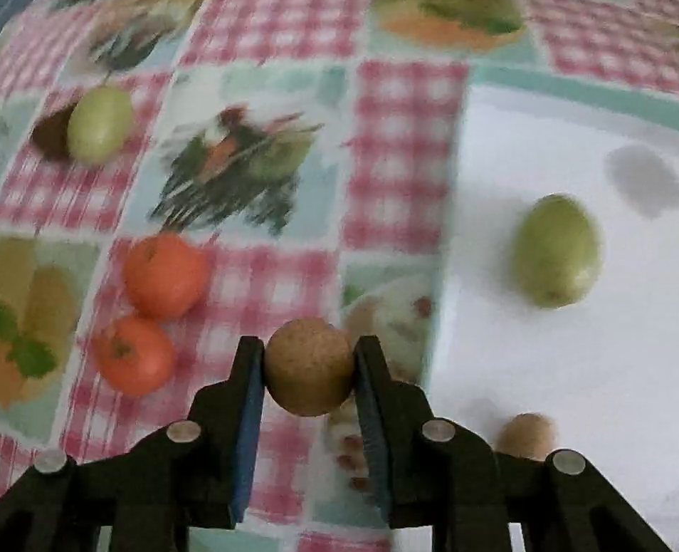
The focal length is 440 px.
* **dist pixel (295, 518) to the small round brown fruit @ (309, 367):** 100 mm.
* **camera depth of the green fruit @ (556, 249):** 156 mm.
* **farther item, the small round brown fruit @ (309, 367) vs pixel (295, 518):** Pixel (295, 518).
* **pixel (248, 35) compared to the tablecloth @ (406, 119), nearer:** The tablecloth @ (406, 119).
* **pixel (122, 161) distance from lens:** 240 mm.
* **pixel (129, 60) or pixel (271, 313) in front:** Pixel (271, 313).
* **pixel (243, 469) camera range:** 75 mm.
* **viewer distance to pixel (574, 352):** 174 mm.
